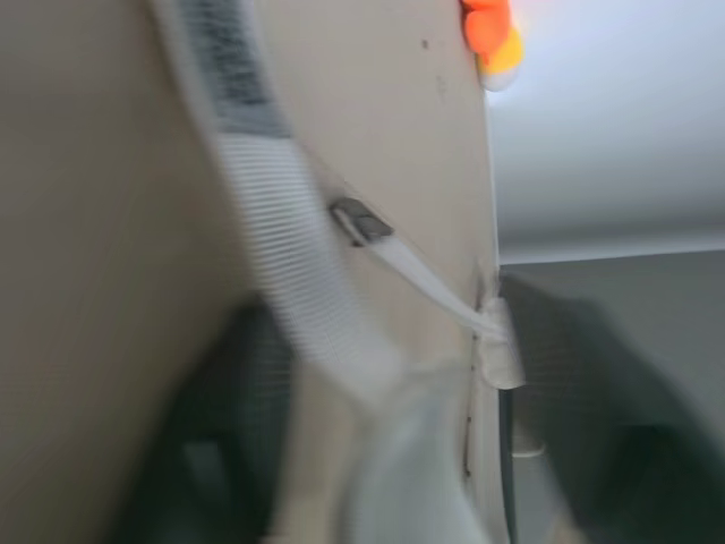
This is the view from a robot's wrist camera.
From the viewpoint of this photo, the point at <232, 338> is 75 mm away.
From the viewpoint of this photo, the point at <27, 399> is 63 mm away.
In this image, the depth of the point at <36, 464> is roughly 62 mm.
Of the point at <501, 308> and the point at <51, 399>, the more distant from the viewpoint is the point at <501, 308>.
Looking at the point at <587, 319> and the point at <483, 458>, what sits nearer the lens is the point at <587, 319>.
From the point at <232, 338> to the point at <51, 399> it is 27 mm.
